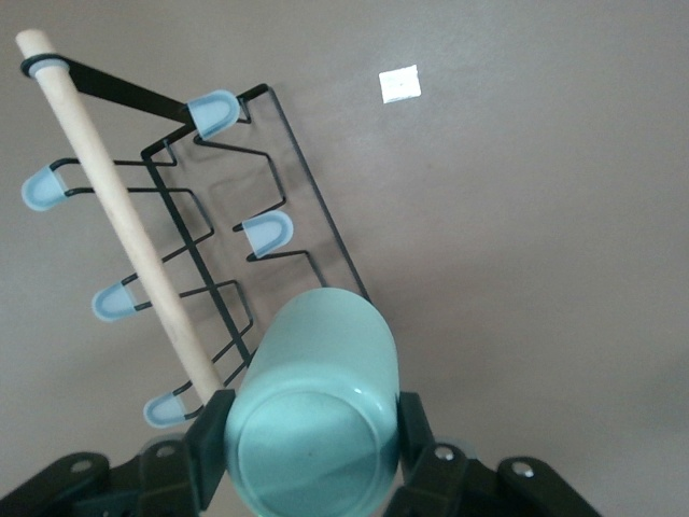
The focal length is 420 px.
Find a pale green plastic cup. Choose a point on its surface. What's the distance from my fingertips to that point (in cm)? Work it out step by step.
Where the fingertips would meet: pixel (319, 411), depth: about 16.4 cm
Pale green plastic cup: pixel (312, 428), depth: about 12.8 cm
Ahead = object depth - fingertip depth = 12.8 - 16.4 = -3.6 cm
Right of the fingertips: about 0.0 cm
Down from the fingertips: about -0.8 cm
Distance = sqrt(ahead^2 + right^2 + down^2) = sqrt((-3.6)^2 + 0.0^2 + (-0.8)^2) = 3.7 cm
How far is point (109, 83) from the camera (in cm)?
22.2
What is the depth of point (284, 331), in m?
0.17
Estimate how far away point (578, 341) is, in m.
0.36
